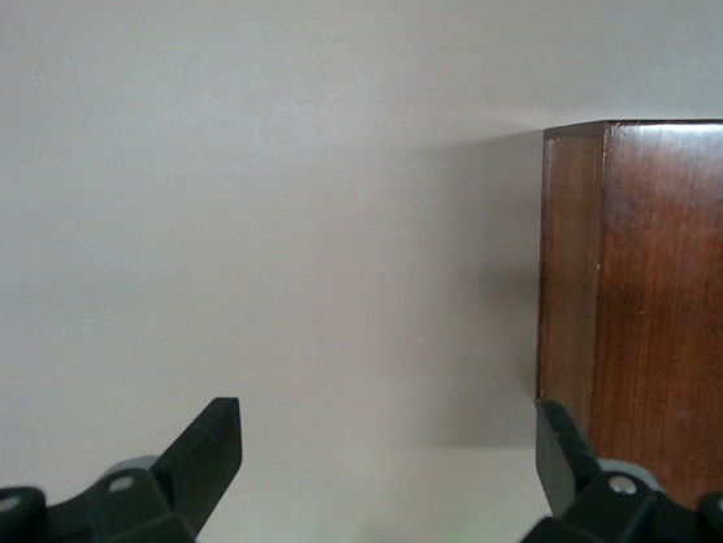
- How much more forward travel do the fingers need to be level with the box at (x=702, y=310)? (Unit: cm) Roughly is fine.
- Roughly 24 cm.
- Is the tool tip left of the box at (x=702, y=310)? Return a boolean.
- True
